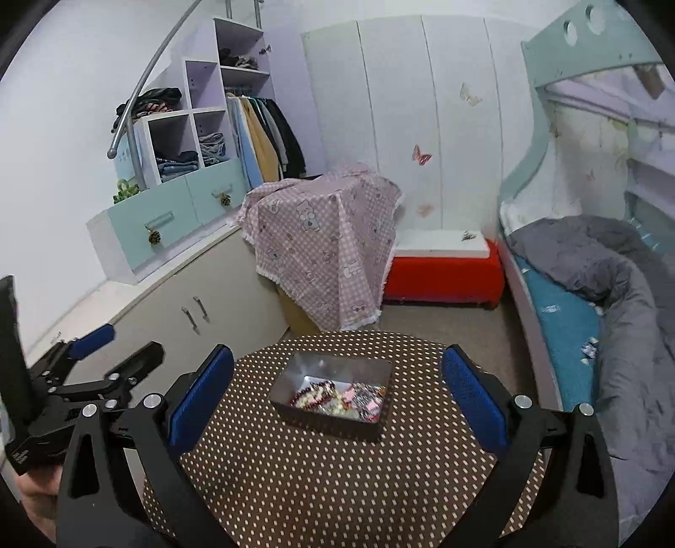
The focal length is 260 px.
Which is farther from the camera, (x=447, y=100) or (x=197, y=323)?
(x=447, y=100)

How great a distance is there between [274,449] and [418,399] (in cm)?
21.4

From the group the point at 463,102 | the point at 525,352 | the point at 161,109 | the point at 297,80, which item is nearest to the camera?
the point at 161,109

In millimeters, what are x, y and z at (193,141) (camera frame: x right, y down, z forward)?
(-618, -582, 905)

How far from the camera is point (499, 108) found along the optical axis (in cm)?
106.2

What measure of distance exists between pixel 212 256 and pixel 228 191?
1.173ft

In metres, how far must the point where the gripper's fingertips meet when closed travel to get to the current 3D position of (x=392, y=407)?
0.259

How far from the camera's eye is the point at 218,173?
104.5 cm

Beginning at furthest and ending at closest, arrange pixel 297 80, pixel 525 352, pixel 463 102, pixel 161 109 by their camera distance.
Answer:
pixel 297 80
pixel 463 102
pixel 525 352
pixel 161 109

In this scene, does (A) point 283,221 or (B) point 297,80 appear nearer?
(A) point 283,221

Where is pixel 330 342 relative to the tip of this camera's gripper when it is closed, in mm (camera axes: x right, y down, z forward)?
(-12, 85, 336)

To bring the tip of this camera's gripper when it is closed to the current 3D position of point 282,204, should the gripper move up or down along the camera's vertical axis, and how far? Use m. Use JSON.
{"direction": "up", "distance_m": 0.334}

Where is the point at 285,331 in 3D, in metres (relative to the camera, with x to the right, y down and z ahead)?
(-0.292, 0.328, 1.470)

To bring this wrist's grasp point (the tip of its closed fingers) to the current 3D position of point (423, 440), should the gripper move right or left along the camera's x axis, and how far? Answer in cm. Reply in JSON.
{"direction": "right", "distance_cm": 11.0}

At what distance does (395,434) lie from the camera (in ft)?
0.940

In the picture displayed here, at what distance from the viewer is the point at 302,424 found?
30.3 centimetres

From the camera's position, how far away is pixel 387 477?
236 mm

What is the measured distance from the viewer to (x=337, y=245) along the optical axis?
1040 mm

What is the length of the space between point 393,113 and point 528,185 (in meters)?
0.943

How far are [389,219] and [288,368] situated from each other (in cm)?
120.5

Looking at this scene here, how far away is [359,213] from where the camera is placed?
43.52 inches

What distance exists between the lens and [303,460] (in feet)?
0.897

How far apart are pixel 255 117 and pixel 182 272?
877mm

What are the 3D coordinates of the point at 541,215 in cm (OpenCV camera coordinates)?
(124.9, -36.5, 119.0)

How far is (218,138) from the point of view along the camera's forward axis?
107.7 centimetres

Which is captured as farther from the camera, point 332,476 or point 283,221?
point 283,221

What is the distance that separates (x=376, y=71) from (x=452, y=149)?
65.8 centimetres
